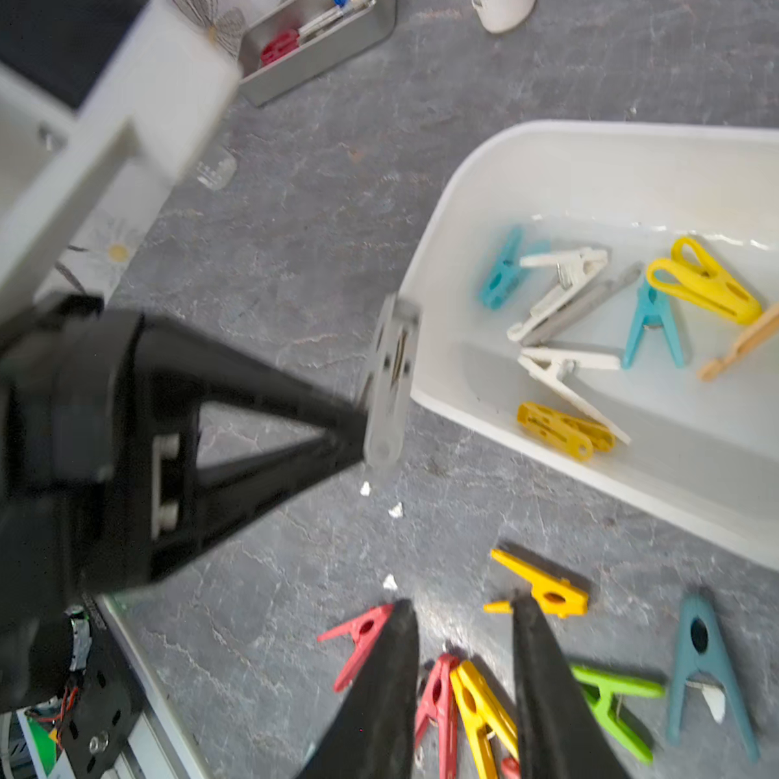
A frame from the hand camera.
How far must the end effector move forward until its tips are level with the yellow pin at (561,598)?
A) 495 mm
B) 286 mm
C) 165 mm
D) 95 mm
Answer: D) 95 mm
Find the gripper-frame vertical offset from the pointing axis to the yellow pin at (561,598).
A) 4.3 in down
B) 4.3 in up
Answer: A) 4.3 in down
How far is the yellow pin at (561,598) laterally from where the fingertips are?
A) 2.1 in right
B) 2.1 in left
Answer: A) 2.1 in right
